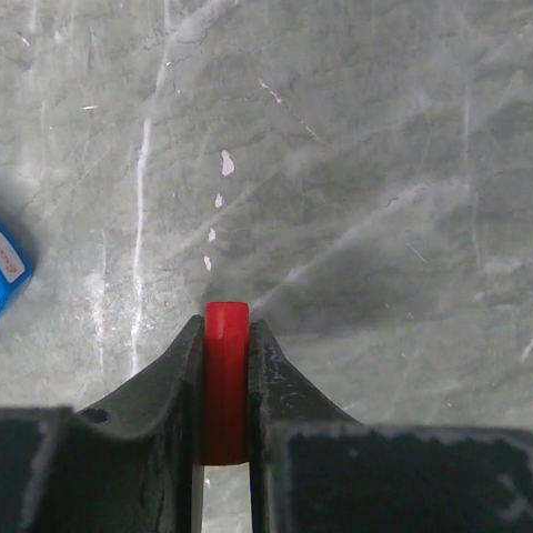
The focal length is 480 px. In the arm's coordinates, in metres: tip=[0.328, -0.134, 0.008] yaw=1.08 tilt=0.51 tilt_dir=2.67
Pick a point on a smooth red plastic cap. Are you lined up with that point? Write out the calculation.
Smooth red plastic cap: at (227, 389)
Going straight down, the gripper lands at: (233, 320)
Offset right in the image ≈ 0.001 m
Offset up in the image ≈ 0.004 m
Image right, in the arm's axes = (cos(yaw), sin(yaw)) = (cos(1.08), sin(1.08)) = (0.471, 0.882)
Image up, in the arm's axes = (-sin(yaw), cos(yaw)) = (-0.882, 0.471)
Move = offset right × image right + offset up × image up = 0.001 × (0.471, 0.882) + 0.004 × (-0.882, 0.471) = (-0.003, 0.003) m
Goal = tip + move = (0.328, -0.134) + (-0.003, 0.003) = (0.325, -0.131) m
Distance to move = √((-0.003)² + 0.003²) = 0.004 m
Lined up (within 0.02 m)? 0.004 < 0.02, so yes
